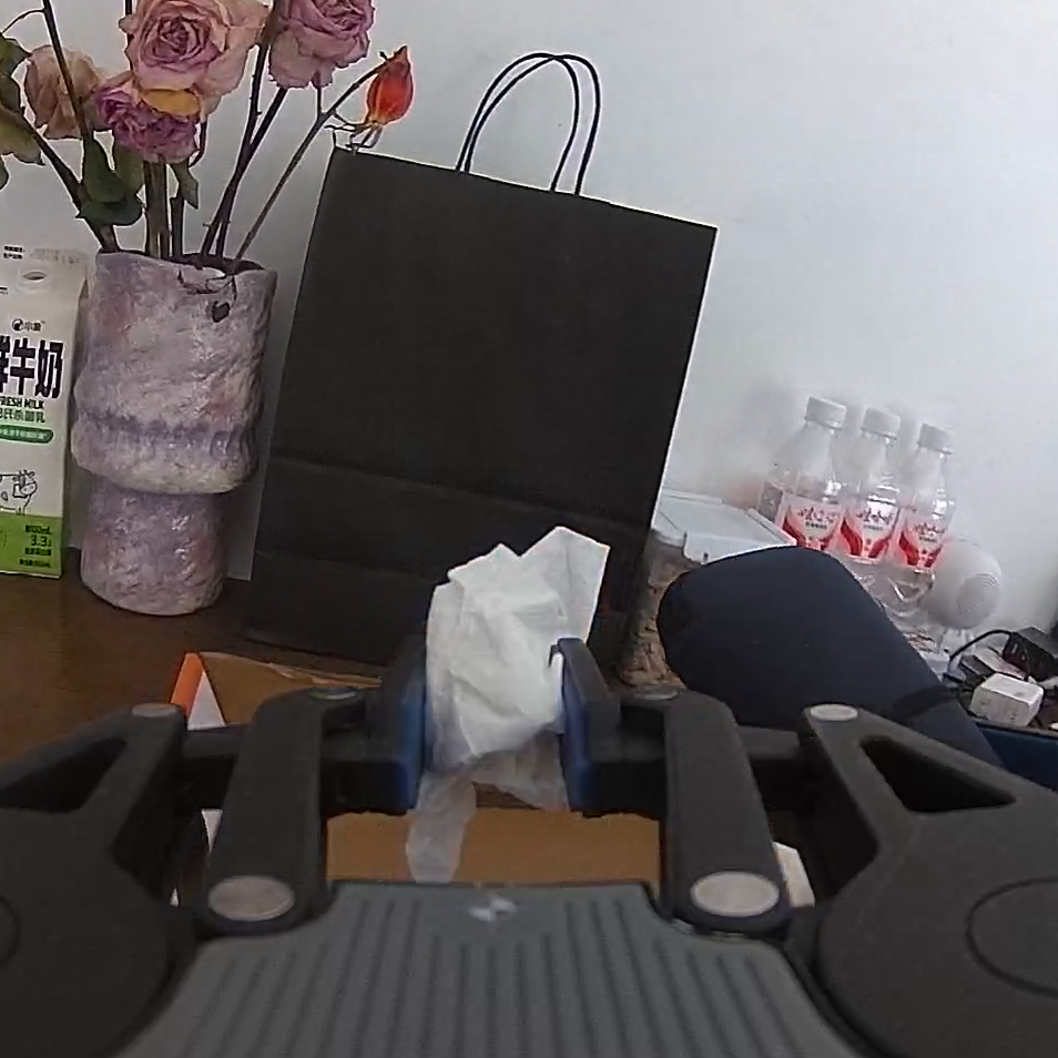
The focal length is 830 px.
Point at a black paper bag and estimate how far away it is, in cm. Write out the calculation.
Position in the image: (481, 420)
Edges: (279, 390), (663, 469)
Span in the image = √((663 - 279)² + (469 - 390)²) = 392 px
True span ≈ 25.3 cm
Distance = focal length · true span / span in the image = 830 · 25.3 / 392 = 53.6 cm
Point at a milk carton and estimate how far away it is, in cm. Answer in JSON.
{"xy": [21, 420], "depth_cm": 50.9}
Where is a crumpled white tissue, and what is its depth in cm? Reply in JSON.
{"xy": [504, 664], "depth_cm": 12.5}
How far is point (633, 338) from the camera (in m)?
0.520
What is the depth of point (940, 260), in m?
0.651
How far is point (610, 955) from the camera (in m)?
0.052
